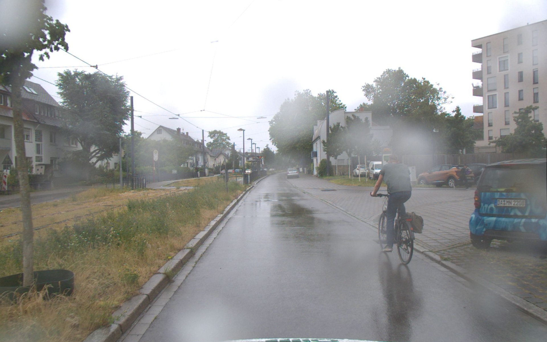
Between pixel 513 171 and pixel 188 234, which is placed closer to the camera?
pixel 513 171

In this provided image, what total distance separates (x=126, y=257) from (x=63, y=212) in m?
13.6

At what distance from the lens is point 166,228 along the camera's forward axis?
921 cm

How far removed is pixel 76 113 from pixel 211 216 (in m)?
42.9

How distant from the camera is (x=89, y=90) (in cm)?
5010

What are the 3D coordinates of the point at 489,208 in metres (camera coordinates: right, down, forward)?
(3.75, 0.68, 8.18)

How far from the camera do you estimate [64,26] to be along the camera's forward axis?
5026mm

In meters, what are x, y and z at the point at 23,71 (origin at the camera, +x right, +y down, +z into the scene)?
(-2.44, -0.88, 4.40)

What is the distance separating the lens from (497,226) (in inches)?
317

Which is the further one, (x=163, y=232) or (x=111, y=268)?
(x=163, y=232)

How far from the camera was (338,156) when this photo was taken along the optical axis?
66848 mm

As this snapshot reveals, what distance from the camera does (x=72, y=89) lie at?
4927 cm

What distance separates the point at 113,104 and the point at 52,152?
8365 millimetres

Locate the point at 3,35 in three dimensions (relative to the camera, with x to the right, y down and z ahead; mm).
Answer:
(-2694, -1243, 4518)

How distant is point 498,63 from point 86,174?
66270mm

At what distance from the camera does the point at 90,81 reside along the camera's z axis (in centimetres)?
5094

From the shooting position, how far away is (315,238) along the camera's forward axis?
9983mm

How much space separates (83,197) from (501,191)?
23501mm

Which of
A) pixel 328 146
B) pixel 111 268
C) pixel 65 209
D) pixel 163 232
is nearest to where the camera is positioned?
pixel 111 268

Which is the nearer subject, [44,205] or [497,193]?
[497,193]

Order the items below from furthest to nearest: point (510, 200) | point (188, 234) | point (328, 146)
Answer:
point (328, 146), point (188, 234), point (510, 200)

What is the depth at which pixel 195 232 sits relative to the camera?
10.3 m

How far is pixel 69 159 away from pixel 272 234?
4581 cm
